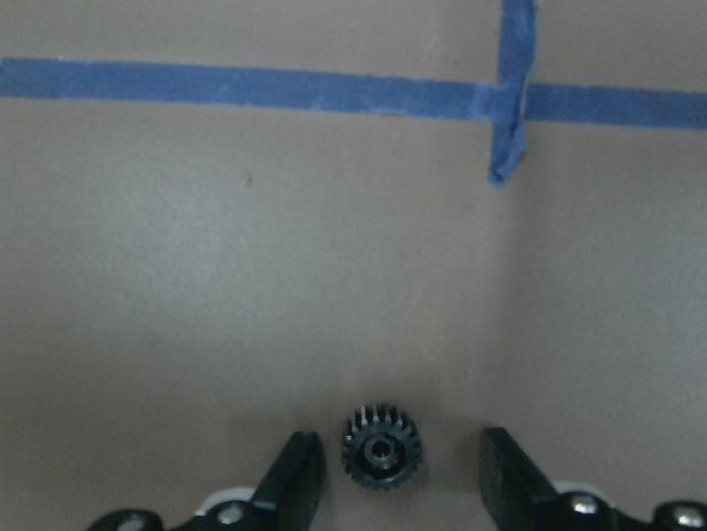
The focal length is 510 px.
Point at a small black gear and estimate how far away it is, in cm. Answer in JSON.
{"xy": [381, 454], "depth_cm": 14.4}
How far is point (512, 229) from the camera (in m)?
0.142
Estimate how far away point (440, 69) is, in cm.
13.7
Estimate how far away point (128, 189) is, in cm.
13.9
